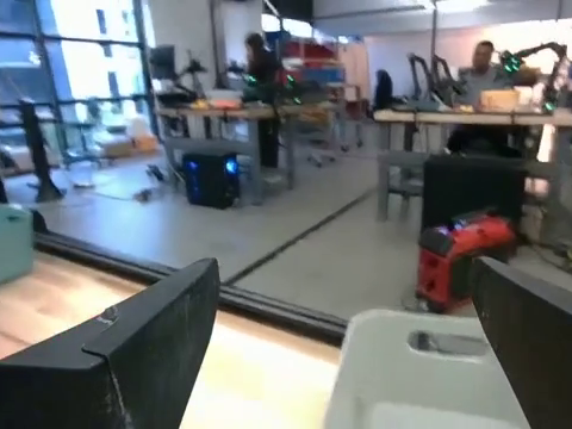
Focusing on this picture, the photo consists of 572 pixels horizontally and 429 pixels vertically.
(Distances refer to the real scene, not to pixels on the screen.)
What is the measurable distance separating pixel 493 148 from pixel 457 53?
2.38m

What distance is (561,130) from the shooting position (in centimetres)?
218.6

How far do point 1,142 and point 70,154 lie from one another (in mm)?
654

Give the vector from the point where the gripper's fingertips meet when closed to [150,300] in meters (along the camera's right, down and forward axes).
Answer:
(-0.046, -0.001, -0.029)

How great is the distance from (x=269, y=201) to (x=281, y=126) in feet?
2.46

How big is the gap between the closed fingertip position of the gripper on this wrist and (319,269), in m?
2.25

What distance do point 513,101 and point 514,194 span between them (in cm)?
72.3

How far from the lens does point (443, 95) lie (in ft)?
8.66

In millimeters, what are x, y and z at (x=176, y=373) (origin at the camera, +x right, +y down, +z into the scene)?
(-22, 33, 82)

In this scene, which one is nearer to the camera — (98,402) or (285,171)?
(98,402)

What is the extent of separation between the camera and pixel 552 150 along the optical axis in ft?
7.33

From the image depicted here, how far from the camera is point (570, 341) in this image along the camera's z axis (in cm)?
6.8

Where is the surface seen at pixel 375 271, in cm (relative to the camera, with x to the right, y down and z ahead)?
(53.2, 33.3, 225.9)

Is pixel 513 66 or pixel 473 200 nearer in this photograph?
pixel 473 200

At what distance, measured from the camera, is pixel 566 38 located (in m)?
3.59

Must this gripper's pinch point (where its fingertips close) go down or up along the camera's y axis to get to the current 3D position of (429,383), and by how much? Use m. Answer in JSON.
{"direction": "down", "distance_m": 0.109}

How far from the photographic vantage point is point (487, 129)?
2.43m

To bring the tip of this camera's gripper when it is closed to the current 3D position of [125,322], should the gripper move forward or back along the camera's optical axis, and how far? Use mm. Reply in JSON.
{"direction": "back", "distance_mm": 37}

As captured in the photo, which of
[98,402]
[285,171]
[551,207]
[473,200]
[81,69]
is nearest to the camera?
[98,402]

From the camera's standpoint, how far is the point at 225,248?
2729 mm

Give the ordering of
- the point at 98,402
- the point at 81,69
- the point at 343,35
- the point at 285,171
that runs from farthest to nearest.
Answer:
1. the point at 343,35
2. the point at 81,69
3. the point at 285,171
4. the point at 98,402

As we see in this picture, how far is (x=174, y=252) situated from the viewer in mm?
2722

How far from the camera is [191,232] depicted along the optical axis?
3.04 m

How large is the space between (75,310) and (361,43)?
16.598ft

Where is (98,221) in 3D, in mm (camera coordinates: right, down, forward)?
(-1582, 55, 3415)

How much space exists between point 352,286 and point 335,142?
3.72 m
